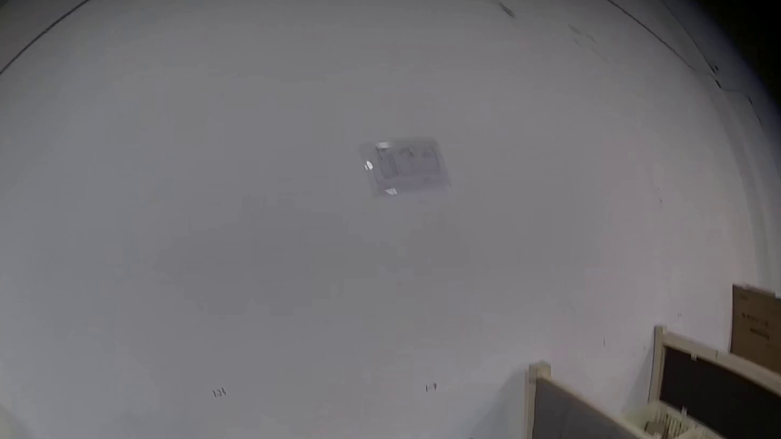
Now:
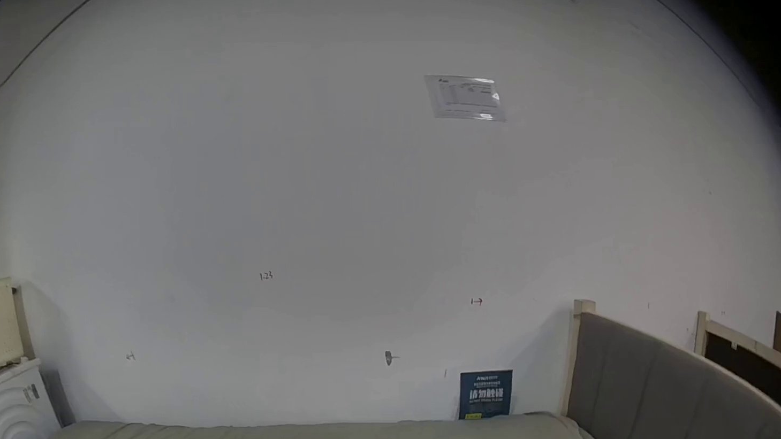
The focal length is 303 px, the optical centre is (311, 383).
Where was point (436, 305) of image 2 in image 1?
[392, 398]
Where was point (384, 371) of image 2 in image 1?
out of view
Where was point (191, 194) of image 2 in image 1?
[130, 310]
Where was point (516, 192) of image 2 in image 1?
[464, 267]
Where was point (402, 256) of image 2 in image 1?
[353, 358]
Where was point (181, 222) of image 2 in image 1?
[125, 340]
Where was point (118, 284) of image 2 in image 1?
[74, 402]
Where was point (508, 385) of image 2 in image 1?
out of view
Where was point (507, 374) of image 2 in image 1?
out of view
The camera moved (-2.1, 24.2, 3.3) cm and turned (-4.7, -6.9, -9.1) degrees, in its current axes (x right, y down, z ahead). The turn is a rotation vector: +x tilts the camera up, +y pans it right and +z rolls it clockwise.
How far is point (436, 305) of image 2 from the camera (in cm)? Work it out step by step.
Match in image 1: (392, 398)
Lens distortion: too large to triangulate
Estimated depth: about 80.2 cm
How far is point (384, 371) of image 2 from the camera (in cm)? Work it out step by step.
Match in image 1: out of view, so can't triangulate
Estimated depth: about 90.4 cm
